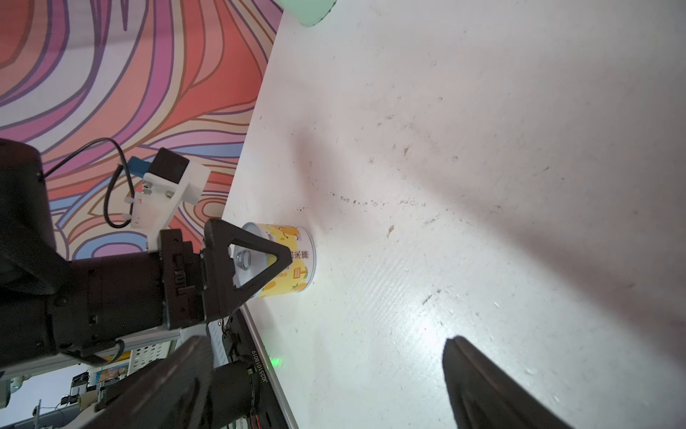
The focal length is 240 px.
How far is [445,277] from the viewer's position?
0.171m

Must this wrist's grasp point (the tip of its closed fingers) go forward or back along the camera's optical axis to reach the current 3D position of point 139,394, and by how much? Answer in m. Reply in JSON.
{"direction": "back", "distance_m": 0.030}

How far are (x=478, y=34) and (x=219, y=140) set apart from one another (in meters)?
0.427

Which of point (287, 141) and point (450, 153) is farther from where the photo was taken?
point (287, 141)

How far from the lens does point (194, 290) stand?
0.181 m

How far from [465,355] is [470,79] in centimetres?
16.8

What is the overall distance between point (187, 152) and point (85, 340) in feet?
1.148

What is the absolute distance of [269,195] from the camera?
1.167 feet

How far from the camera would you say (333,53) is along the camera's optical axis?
27.6 centimetres

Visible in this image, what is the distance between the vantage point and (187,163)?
227 millimetres

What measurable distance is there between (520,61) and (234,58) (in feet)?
1.364

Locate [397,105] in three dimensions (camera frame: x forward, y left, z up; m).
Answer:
(0.210, -0.058, 0.089)

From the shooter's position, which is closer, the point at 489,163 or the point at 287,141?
the point at 489,163

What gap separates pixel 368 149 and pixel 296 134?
12.5 cm

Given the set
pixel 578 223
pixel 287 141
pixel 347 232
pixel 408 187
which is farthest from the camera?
pixel 287 141

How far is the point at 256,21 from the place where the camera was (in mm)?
401

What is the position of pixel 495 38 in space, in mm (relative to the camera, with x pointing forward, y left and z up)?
(160, -110, 109)

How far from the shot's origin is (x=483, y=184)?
158 mm

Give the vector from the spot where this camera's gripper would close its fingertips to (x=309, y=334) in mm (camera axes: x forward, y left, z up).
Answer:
(174, 25, -76)

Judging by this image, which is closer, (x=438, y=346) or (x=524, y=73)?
(x=524, y=73)

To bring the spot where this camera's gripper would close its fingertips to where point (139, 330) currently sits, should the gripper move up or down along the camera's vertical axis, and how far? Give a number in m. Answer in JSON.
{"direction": "down", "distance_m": 0.027}

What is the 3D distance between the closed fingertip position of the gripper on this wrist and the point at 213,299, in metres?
0.114

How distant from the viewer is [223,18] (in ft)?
1.241

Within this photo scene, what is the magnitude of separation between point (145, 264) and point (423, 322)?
0.213 metres

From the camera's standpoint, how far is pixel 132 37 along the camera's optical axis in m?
0.335

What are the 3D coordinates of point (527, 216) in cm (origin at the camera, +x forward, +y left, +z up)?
(14.1, -11.6, -0.2)

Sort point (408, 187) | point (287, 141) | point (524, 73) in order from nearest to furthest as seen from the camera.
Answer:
point (524, 73)
point (408, 187)
point (287, 141)
